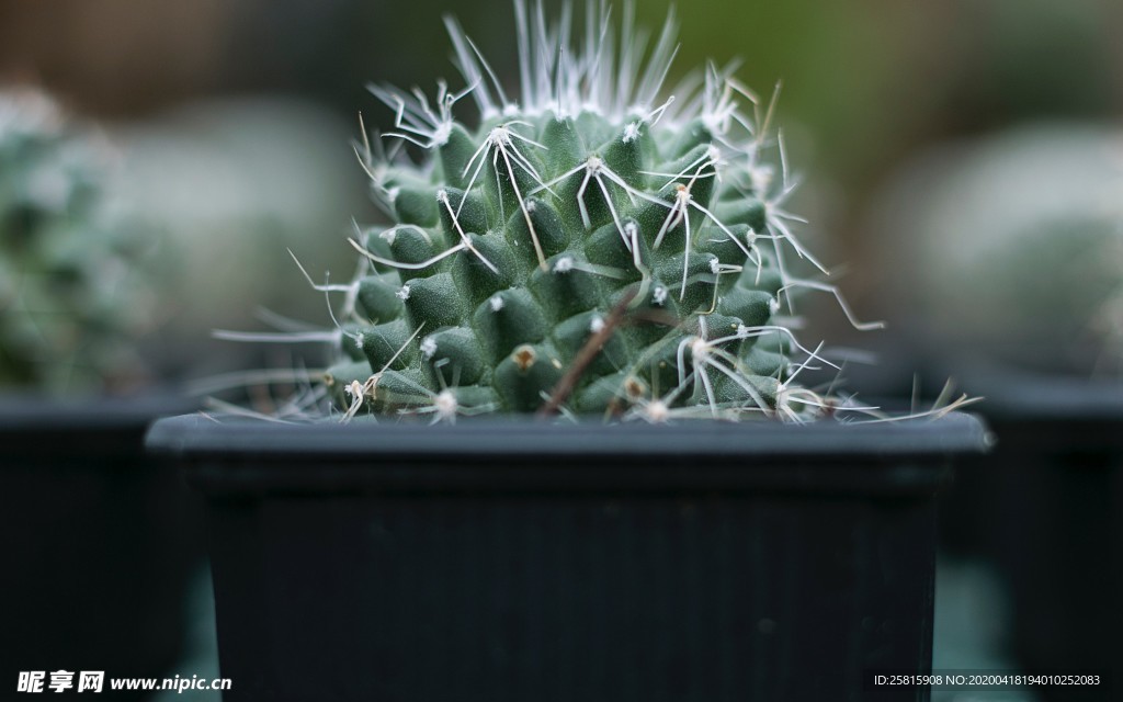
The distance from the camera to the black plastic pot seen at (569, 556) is 14.5cm.
